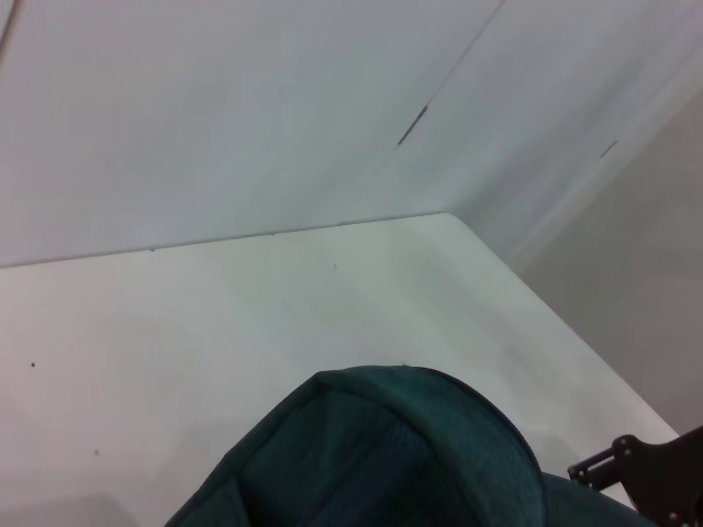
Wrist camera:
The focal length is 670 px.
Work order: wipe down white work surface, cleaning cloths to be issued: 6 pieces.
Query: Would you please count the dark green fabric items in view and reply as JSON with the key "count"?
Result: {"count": 1}
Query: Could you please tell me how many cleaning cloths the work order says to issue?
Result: 6 pieces
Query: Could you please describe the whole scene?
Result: A dark green fabric item lies at the bottom of the view on a plain white surface, with pale walls or panels behind it. Part of a black mechanical piece, probably the gripper, shows at the lower right edge. The white surface has a few small dark specks and is otherwise mostly bare.
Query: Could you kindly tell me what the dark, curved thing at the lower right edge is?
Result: A black mechanical part, probably the gripper's
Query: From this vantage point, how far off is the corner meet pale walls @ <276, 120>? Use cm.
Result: ~44.4 centimetres
